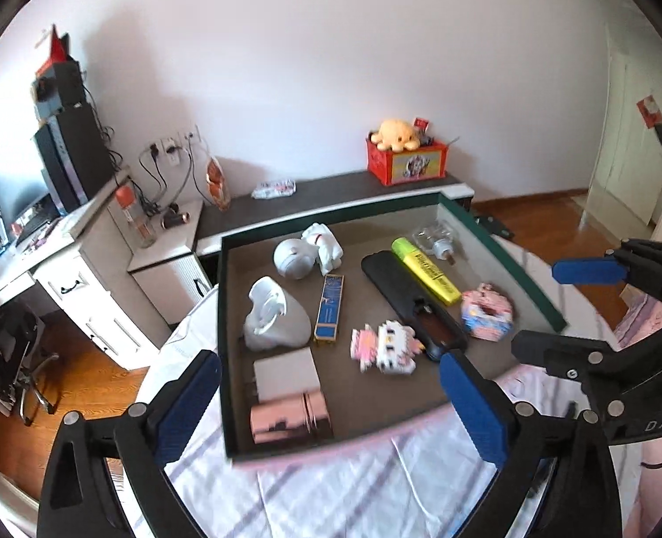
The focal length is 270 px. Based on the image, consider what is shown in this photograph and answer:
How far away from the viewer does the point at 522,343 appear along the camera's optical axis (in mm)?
103

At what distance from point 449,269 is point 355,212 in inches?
5.15

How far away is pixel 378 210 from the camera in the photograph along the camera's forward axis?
1.057 feet

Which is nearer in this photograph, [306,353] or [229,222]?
[306,353]

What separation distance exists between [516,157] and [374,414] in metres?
1.99

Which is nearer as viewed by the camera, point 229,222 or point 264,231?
point 264,231

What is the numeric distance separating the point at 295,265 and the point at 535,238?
1.81 meters

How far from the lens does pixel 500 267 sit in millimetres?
246

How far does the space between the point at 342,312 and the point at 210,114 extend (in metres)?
1.07

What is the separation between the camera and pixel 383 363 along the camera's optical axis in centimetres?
20.3

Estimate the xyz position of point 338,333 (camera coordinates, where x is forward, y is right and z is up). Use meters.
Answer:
(0.248, 0.007, -0.060)

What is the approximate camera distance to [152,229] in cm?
92.9

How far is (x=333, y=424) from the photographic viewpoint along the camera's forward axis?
7.40 inches

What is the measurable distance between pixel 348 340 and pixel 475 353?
122 millimetres

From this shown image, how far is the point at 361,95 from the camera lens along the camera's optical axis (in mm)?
1033

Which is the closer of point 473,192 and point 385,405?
point 385,405

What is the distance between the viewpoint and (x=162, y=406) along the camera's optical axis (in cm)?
6.5

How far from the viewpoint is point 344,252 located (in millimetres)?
332

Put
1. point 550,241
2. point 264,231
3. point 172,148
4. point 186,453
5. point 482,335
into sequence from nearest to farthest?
point 186,453, point 482,335, point 264,231, point 172,148, point 550,241

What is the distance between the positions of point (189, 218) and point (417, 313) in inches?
41.19

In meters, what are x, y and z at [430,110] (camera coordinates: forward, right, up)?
(1.142, 0.505, 0.807)

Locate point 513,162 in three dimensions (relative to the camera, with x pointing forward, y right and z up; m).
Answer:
(1.475, 1.275, 0.747)

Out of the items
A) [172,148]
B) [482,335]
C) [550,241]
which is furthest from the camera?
[550,241]
